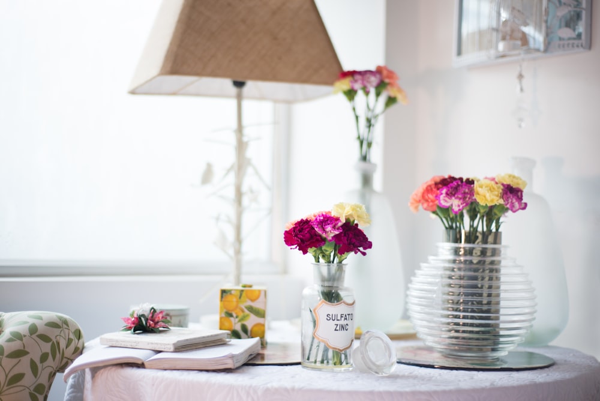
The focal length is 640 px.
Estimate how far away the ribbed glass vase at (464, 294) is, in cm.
120.9
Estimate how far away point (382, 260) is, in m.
1.501
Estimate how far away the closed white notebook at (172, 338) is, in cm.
112.8
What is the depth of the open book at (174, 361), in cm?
104.0
